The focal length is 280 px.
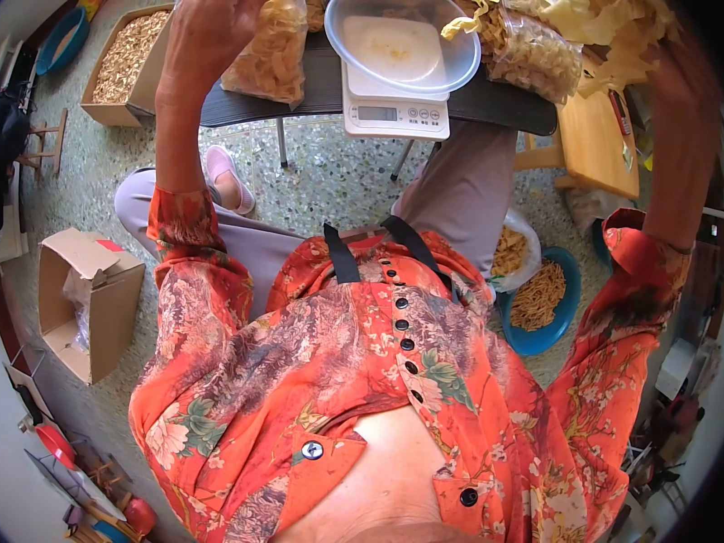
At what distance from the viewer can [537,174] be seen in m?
0.93

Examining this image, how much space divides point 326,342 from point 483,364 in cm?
14.7

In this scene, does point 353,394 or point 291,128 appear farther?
point 291,128

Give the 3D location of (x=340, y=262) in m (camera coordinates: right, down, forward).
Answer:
(-0.030, -0.012, 0.394)

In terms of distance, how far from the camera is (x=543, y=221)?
977mm

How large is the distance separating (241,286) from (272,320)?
0.06 metres

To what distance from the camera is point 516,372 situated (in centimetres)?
23.1

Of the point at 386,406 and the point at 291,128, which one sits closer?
the point at 386,406

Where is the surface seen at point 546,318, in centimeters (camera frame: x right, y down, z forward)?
(80.3, 20.5, 100.3)

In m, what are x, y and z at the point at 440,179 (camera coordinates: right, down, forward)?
(0.135, -0.156, 0.443)

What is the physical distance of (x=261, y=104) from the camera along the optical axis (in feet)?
0.95

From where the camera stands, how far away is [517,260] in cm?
82.3

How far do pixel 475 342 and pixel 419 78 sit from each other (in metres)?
0.30

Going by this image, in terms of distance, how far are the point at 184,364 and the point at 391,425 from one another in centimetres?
16.4

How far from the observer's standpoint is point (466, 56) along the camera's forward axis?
234 millimetres

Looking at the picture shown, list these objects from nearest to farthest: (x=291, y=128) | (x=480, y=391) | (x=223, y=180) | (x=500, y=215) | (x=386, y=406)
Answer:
(x=386, y=406)
(x=480, y=391)
(x=500, y=215)
(x=223, y=180)
(x=291, y=128)

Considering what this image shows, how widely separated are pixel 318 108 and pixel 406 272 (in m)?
0.24

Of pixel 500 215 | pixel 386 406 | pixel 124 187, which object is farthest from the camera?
pixel 500 215

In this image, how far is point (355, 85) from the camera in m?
0.27

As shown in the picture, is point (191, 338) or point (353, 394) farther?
point (191, 338)

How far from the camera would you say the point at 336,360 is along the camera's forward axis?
22.0 centimetres

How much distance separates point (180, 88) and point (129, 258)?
806mm

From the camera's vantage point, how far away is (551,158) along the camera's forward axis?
516 mm
